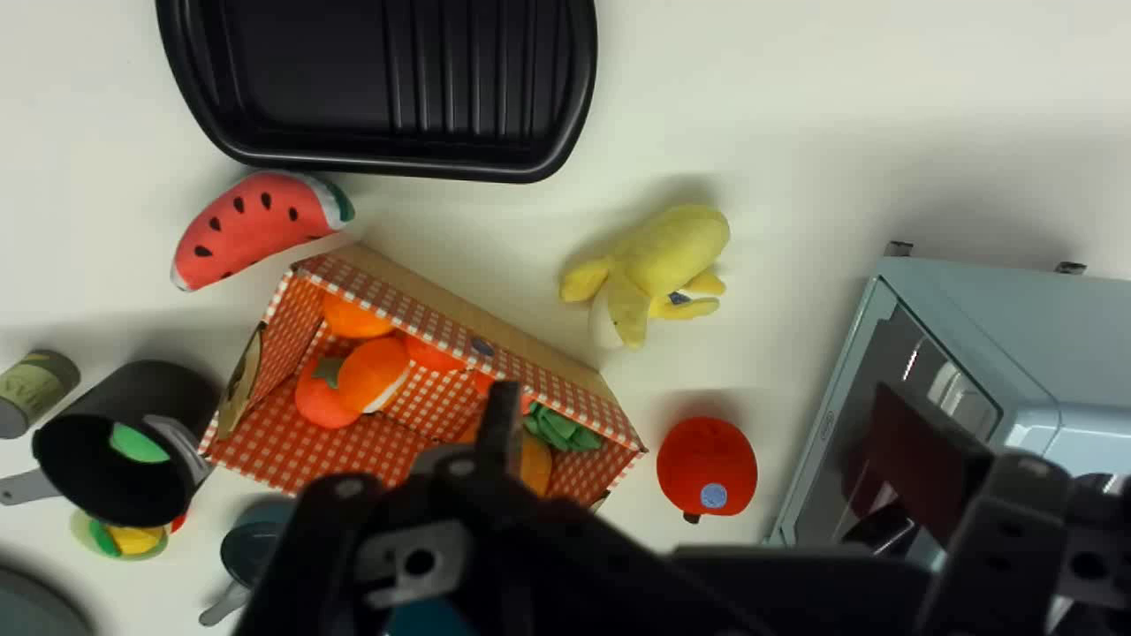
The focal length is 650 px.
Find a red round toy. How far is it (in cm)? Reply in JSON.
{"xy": [708, 466], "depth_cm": 50.2}
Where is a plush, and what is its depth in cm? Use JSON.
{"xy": [535, 464], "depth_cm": 50.4}
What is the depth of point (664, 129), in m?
0.434
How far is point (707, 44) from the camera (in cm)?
40.7
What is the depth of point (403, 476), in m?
0.537
